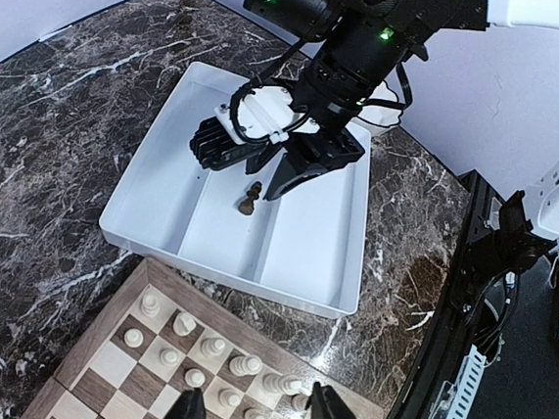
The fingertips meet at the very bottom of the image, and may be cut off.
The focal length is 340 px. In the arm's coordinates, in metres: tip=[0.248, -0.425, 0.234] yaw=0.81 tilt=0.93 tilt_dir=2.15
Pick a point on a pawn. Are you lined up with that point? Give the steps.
Pawn: pixel (242, 365)
Where the gripper would land if lowered straight down: (187, 389)
Error right in the picture ≈ 0.045 m
Error up in the picture ≈ 0.022 m
Picture right, in the arm's axes = (cos(yaw), sin(yaw)) = (cos(0.81), sin(0.81)) = (0.689, 0.724)
Picture up, in the arm's axes = (-sin(yaw), cos(yaw)) = (-0.724, 0.689)
Move = error right × picture right + error up × picture up = 0.045 × (0.689, 0.724) + 0.022 × (-0.724, 0.689) = (0.015, 0.048) m
Goal = tip + move = (0.248, -0.425) + (0.015, 0.048) = (0.263, -0.377) m
Length of the move = √(0.015² + 0.048²) = 0.050 m
Lined up (within 0.02 m)? 0.050 ≥ 0.02, so no
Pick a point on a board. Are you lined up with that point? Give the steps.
Board: pixel (112, 390)
Where the gripper would land if lowered straight down: (187, 389)
Error right in the picture ≈ -0.067 m
Error up in the picture ≈ -0.005 m
Picture right, in the arm's axes = (cos(yaw), sin(yaw)) = (cos(0.81), sin(0.81)) = (0.689, 0.724)
Picture up, in the arm's axes = (-sin(yaw), cos(yaw)) = (-0.724, 0.689)
Move = error right × picture right + error up × picture up = -0.067 × (0.689, 0.724) + (-0.005) × (-0.724, 0.689) = (-0.043, -0.052) m
Goal = tip + move = (0.248, -0.425) + (-0.043, -0.052) = (0.205, -0.477) m
Length of the move = √((-0.043)² + (-0.052)²) = 0.067 m
Lined up (within 0.02 m)? 0.067 ≥ 0.02, so no
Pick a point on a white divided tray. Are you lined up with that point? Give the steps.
White divided tray: pixel (294, 255)
Where the gripper would land if lowered straight down: (187, 389)
Error right in the picture ≈ 0.110 m
Error up in the picture ≈ 0.142 m
Picture right, in the arm's axes = (cos(yaw), sin(yaw)) = (cos(0.81), sin(0.81)) = (0.689, 0.724)
Picture up, in the arm's axes = (-sin(yaw), cos(yaw)) = (-0.724, 0.689)
Move = error right × picture right + error up × picture up = 0.110 × (0.689, 0.724) + 0.142 × (-0.724, 0.689) = (-0.027, 0.177) m
Goal = tip + move = (0.248, -0.425) + (-0.027, 0.177) = (0.221, -0.248) m
Length of the move = √((-0.027)² + 0.177²) = 0.179 m
Lined up (within 0.02 m)? 0.179 ≥ 0.02, so no
